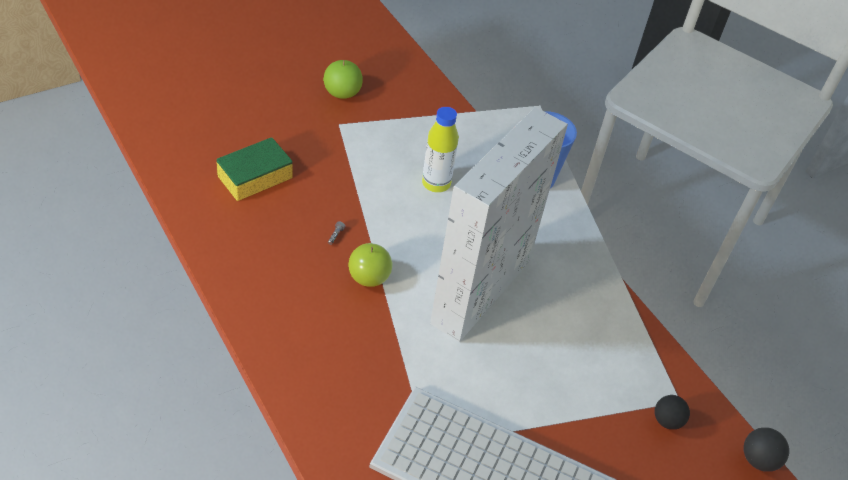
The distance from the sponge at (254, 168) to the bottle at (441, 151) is 0.9 feet.
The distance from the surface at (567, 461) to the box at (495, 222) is 1.1 feet.
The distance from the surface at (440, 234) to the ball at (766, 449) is 1.8 feet.
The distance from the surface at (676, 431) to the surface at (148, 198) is 2.8 feet.
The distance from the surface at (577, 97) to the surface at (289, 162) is 5.5 feet.
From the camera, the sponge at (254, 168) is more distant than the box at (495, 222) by 0.9 feet.
